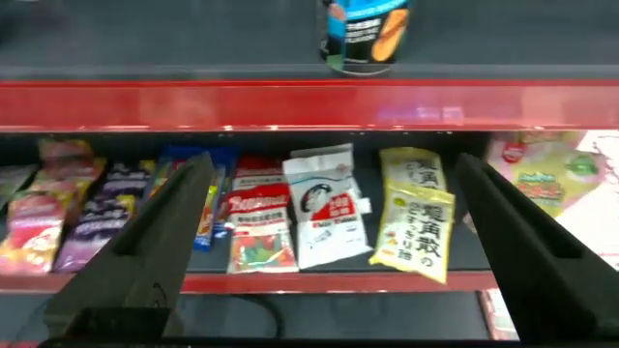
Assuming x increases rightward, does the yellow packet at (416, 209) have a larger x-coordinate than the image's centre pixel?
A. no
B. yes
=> B. yes
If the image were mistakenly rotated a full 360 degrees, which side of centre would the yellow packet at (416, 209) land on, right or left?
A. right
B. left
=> A. right
